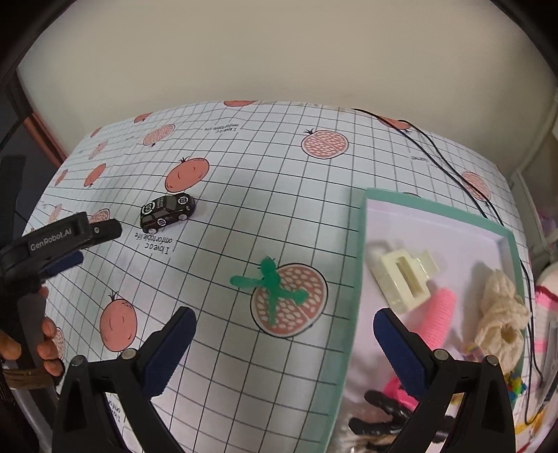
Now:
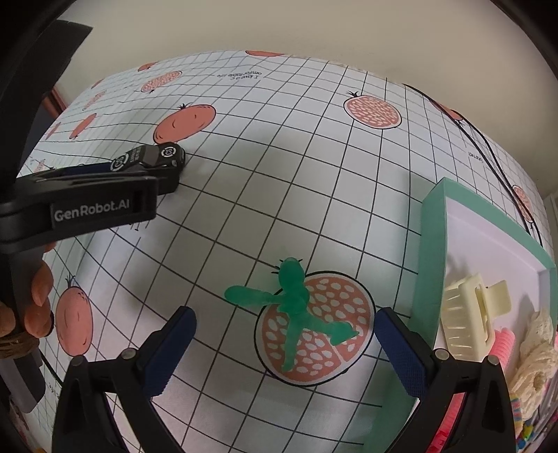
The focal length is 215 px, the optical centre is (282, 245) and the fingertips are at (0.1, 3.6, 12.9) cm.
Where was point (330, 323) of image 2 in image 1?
[296, 294]
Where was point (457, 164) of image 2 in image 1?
[397, 170]
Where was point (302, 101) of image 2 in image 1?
[270, 147]
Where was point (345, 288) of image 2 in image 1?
[304, 272]
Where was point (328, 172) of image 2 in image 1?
[290, 200]
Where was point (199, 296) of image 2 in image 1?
[214, 288]
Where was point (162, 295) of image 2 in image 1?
[190, 292]
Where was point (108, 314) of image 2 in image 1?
[150, 312]
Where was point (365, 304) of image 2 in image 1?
[318, 280]
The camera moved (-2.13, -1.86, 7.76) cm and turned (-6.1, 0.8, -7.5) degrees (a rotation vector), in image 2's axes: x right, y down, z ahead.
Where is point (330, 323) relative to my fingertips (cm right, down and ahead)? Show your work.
Same point in image 1: (296, 294)
Lens distortion: small
With the camera's turn undone = (296, 294) rotated by (6.1, -0.8, 7.5) degrees = (288, 272)
Shift in y = 272 - 323 = -51 px
Pixels from centre = 272 - 245 = 27 px
Depth = (focal length * move down - pixels from centre * move ahead) / shift = (215 * (-1.86) - 27 * 7.76) / (-51) = (-399.9 - 209.52) / (-51) = -609.42 / (-51) = 11.9 cm
Right of the camera: about 2.9 cm
Down from the camera: about 4.7 cm
From the fingertips = (right, down, depth) - fingertips = (2.9, 4.7, 11.9) - (0.1, 3.6, 12.9) = (2.8, 1.1, -1.0) cm
Between the fingers? maybe
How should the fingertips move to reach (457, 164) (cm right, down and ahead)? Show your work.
Same point in image 1: (397, 170)
Lens distortion: too large to triangulate
Estimated depth: about 15.9 cm
Right of the camera: about 18.6 cm
Down from the camera: about -8.5 cm
From the fingertips = (right, down, depth) - fingertips = (18.6, -8.5, 15.9) - (0.1, 3.6, 12.9) = (18.5, -12.1, 3.0) cm
Between the fingers? no
